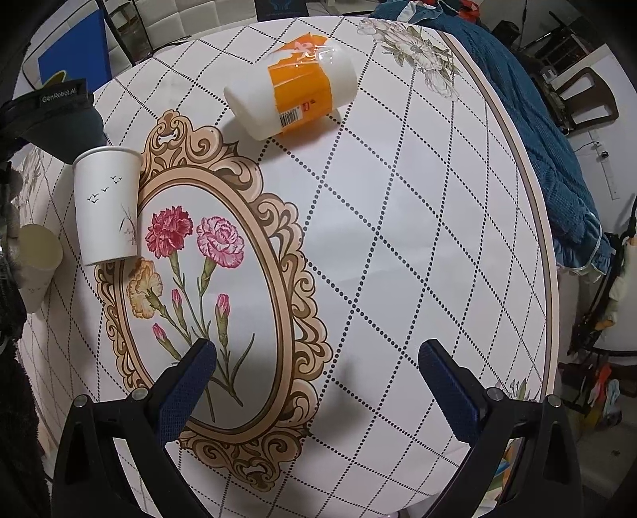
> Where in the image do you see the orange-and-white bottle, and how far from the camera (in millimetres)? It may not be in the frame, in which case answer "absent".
295,100, 142 millimetres
